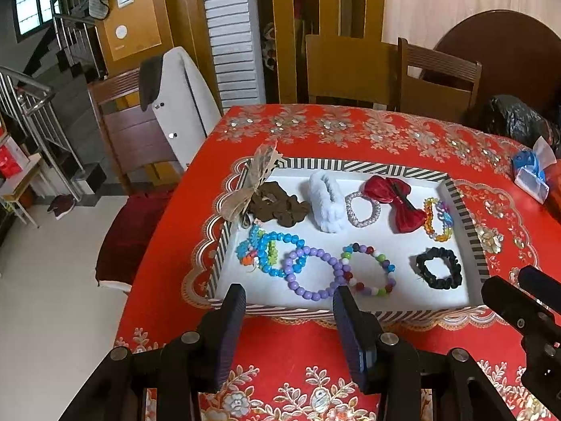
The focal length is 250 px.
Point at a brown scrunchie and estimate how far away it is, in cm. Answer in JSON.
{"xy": [270, 203], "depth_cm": 32.3}
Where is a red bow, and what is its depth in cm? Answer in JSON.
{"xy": [392, 191], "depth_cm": 33.8}
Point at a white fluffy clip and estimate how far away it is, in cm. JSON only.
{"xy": [325, 196], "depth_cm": 29.4}
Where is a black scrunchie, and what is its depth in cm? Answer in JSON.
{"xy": [455, 279], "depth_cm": 26.0}
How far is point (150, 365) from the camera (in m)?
0.066
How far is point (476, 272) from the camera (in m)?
0.250
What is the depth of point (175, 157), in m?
0.824
